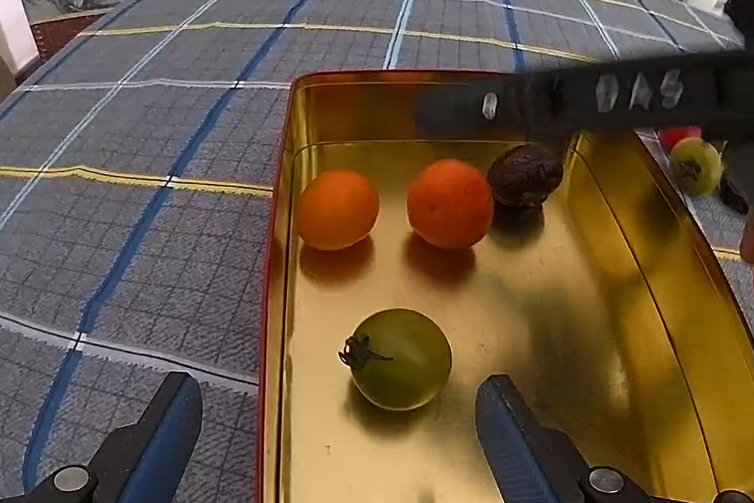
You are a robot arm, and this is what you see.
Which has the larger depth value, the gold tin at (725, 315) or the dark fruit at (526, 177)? The dark fruit
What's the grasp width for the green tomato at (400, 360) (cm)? 3.6cm
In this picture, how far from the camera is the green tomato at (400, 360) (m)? 0.156m
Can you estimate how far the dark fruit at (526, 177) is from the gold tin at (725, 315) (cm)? 11.6cm
